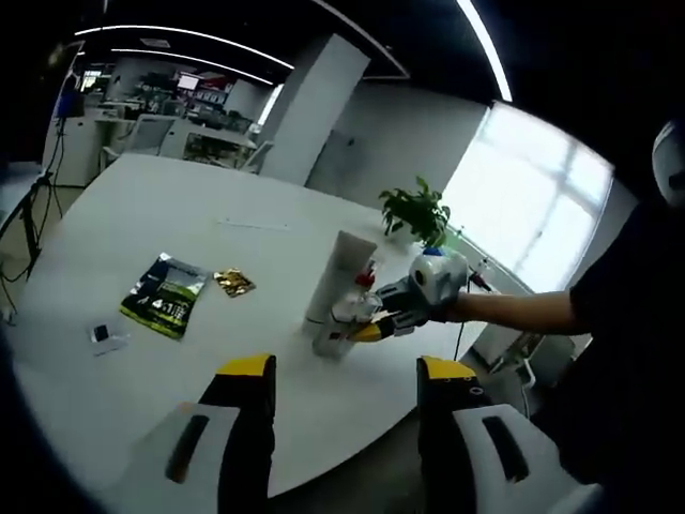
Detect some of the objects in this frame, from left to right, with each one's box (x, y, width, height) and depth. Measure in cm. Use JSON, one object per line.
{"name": "black green snack bag", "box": [120, 253, 90, 86], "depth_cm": 25.5}
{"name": "gold foil packet", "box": [214, 268, 42, 30], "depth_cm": 38.0}
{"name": "white office chair", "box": [239, 140, 35, 35], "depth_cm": 182.8}
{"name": "green potted plant", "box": [379, 177, 72, 70], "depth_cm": 101.9}

